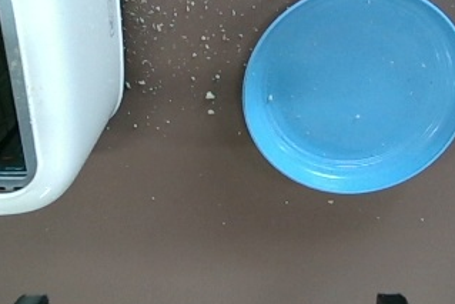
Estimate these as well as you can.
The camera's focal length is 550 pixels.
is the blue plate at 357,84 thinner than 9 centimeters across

no

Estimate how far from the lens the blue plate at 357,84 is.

49.4 centimeters

